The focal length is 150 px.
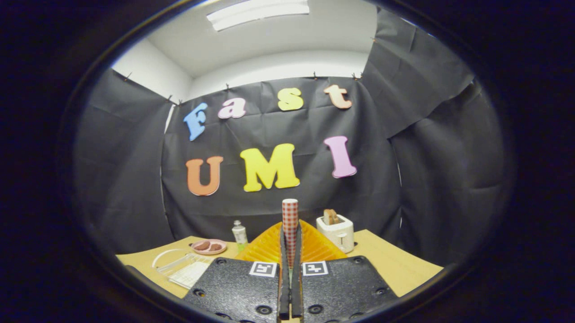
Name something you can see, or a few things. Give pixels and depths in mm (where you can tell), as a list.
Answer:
- spoon (290, 219): 128 mm
- wooden table (395, 264)
- white dish rack (184, 267)
- small bottle (239, 233): 549 mm
- orange plate (269, 249): 91 mm
- pink dish (209, 246): 568 mm

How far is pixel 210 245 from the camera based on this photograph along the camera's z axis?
58.6 cm

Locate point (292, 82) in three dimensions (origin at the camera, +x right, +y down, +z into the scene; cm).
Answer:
(0.9, -82.7, 106.2)

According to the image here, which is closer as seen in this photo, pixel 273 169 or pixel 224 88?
pixel 273 169

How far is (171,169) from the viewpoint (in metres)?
0.868

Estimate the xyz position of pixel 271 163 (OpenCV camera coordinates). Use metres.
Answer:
(-0.128, -0.012, 0.901)

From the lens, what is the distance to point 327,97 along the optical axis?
102.1cm

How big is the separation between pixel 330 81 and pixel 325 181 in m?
1.000

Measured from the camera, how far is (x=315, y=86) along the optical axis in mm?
1058

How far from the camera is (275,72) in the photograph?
1.145m

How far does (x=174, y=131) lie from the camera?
94.6 cm

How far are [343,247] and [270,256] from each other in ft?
1.727

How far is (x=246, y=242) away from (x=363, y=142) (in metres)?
0.994

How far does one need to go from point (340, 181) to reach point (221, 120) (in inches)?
39.59

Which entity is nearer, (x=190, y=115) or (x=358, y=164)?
(x=358, y=164)

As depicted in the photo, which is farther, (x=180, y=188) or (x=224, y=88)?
(x=224, y=88)

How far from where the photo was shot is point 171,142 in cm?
91.4

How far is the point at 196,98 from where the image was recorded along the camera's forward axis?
1.050 m
